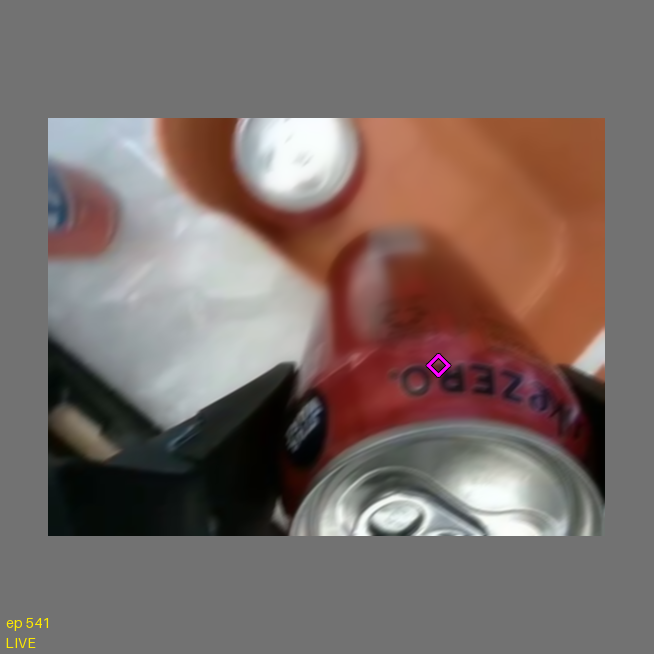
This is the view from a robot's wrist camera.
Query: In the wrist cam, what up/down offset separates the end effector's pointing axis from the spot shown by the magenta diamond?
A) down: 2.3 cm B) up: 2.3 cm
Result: B
